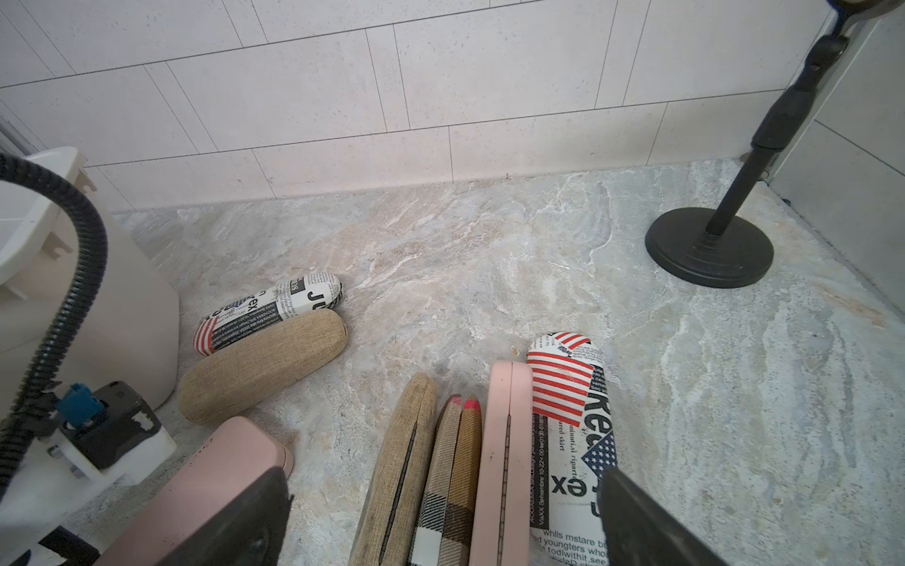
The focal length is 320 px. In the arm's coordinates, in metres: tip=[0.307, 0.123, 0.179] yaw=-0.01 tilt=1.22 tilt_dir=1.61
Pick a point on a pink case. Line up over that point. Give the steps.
Pink case: pixel (240, 451)
Spot straight below the gripper: (469, 544)
Error right in the image ≈ -0.186 m
Error up in the image ≈ 0.066 m
Image right, in the arm's axes = (cos(yaw), sin(yaw)) = (cos(-0.01), sin(-0.01)) = (1.000, -0.010)
Image up, in the arm's axes = (-sin(yaw), cos(yaw)) = (0.010, 1.000)
Move = error right * image right + error up * image up = -0.186 * (1.000, -0.010) + 0.066 * (0.010, 1.000) = (-0.185, 0.068) m
Goal = tip + move = (0.307, 0.123) + (-0.185, 0.068) = (0.122, 0.191) m
Distance to move = sqrt((-0.185)^2 + 0.068^2) = 0.197 m
Lined up before the move (within 0.02 m)? 0.197 >= 0.02, so no
